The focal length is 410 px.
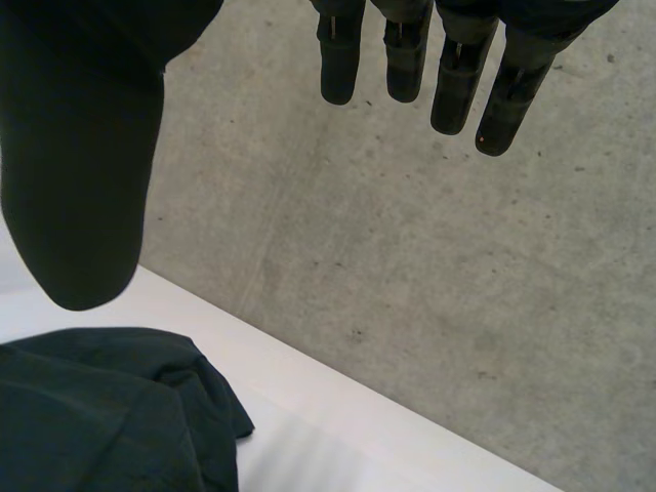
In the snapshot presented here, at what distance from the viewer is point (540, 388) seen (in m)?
0.607

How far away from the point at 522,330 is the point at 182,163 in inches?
24.86

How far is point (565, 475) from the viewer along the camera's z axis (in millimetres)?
609

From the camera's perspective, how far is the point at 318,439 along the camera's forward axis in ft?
1.726

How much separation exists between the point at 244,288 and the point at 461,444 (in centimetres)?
43.4

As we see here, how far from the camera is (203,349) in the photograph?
60.9 centimetres

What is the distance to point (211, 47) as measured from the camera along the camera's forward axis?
2.279ft

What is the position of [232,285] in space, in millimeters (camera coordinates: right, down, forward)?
(-165, 77, 724)

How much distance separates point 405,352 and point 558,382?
0.749 feet

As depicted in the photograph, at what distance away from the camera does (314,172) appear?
66.8 centimetres

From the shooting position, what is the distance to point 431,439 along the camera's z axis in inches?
23.88

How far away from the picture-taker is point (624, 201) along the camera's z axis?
0.557 metres

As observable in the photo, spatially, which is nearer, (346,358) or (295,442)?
(295,442)

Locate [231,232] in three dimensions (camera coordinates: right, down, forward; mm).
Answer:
(-165, -19, 716)

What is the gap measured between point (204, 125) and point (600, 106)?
0.614 metres

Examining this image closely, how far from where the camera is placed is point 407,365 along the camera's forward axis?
2.152 ft

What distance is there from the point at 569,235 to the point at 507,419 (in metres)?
0.298

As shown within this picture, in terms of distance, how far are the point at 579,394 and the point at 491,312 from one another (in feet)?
0.568

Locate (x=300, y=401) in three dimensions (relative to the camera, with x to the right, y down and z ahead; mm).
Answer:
(-34, 229, 582)

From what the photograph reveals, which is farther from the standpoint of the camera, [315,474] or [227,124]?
[227,124]

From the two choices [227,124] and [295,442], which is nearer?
[295,442]
